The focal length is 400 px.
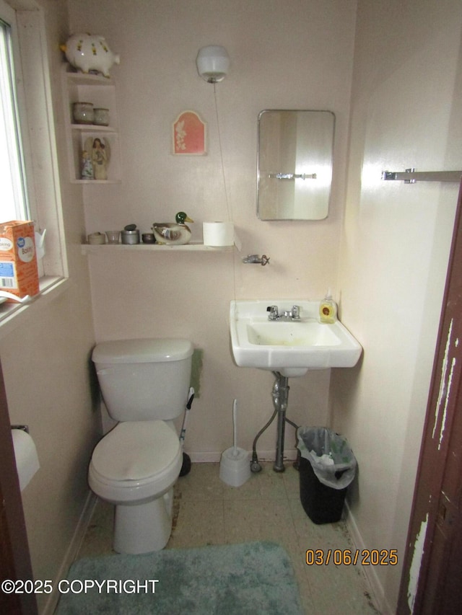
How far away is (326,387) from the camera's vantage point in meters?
2.20

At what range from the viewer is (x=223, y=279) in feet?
6.63

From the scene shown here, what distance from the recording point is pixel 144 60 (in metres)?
1.76

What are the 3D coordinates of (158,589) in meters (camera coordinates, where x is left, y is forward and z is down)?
(0.28, 1.55, 1.08)

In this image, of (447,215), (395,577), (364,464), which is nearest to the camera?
(447,215)

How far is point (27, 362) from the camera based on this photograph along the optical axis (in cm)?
131

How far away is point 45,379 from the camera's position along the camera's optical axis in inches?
57.1

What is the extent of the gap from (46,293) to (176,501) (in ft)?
4.06

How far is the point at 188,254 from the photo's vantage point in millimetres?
1984

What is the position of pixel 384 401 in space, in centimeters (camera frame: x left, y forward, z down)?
(-55, 145, 34)

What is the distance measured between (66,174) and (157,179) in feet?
1.36

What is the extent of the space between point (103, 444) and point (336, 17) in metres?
2.10

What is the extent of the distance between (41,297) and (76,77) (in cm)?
92

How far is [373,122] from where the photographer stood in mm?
1559

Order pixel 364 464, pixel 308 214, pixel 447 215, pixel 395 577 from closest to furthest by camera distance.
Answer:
1. pixel 447 215
2. pixel 395 577
3. pixel 364 464
4. pixel 308 214

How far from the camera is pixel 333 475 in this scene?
175cm

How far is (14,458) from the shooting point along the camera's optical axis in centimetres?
73

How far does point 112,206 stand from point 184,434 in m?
1.24

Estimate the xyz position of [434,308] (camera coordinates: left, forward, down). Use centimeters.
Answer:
(-56, 111, 0)

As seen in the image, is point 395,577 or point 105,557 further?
point 105,557

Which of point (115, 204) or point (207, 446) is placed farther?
point (207, 446)

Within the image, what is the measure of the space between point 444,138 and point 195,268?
1.22 metres

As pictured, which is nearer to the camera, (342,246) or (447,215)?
(447,215)
